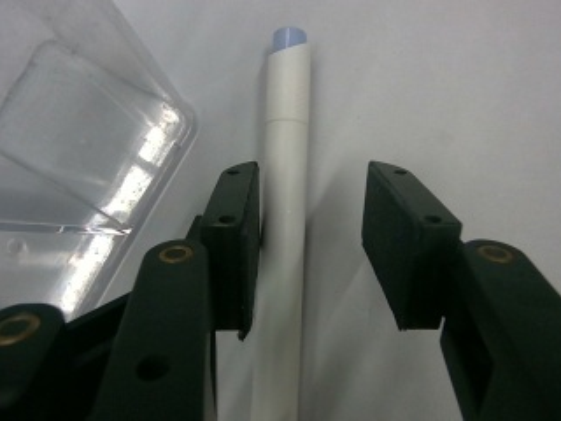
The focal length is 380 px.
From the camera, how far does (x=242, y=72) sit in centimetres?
12.3

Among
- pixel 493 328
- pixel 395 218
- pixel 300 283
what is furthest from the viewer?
pixel 300 283

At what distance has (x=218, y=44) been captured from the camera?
124 millimetres

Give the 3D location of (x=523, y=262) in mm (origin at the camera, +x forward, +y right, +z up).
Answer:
(69, 45, -10)

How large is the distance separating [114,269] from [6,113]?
6.4cm

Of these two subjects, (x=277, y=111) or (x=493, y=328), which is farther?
(x=277, y=111)

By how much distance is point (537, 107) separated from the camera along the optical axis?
11.7 cm

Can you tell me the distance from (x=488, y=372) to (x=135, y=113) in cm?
11.8

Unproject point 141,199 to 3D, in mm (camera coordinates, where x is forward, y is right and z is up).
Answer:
(121, -44, 4)

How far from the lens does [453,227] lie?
72 mm

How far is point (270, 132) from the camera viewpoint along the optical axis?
0.360 ft

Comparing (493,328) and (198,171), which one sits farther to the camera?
(198,171)

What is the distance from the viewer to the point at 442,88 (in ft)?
0.392

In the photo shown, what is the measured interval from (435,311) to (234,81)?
9.0 cm

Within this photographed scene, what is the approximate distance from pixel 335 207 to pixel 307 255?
0.017 metres

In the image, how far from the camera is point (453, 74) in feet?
0.392

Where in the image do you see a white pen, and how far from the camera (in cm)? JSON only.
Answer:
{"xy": [288, 218], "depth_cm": 10.6}

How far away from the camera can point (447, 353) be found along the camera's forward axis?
0.242 feet
